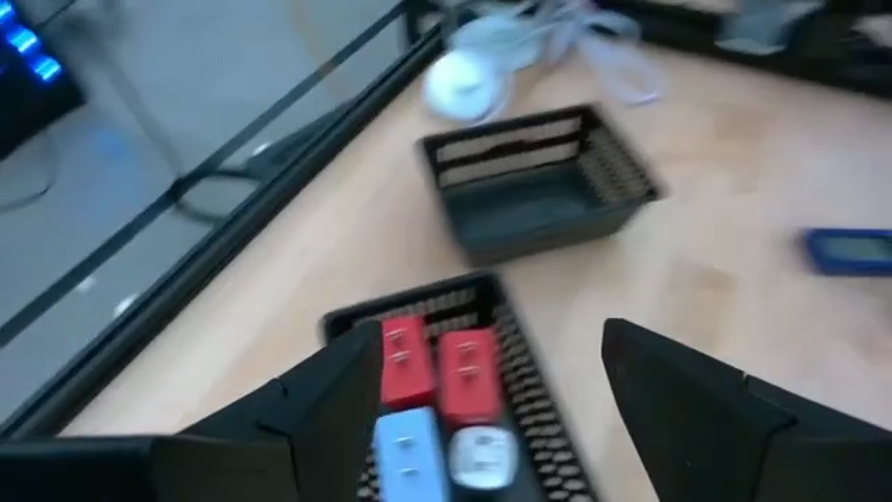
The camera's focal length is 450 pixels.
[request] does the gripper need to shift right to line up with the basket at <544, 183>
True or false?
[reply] True.
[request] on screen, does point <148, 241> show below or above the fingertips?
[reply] Above.
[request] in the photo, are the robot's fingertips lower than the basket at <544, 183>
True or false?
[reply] True.
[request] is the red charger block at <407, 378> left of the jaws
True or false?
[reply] True.
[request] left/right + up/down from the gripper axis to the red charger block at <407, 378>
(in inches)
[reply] Left by 1.3 inches, down by 3.3 inches.
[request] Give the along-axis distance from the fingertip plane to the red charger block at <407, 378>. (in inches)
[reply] 4.0 inches.
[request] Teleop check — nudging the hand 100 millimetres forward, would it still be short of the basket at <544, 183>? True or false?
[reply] True.
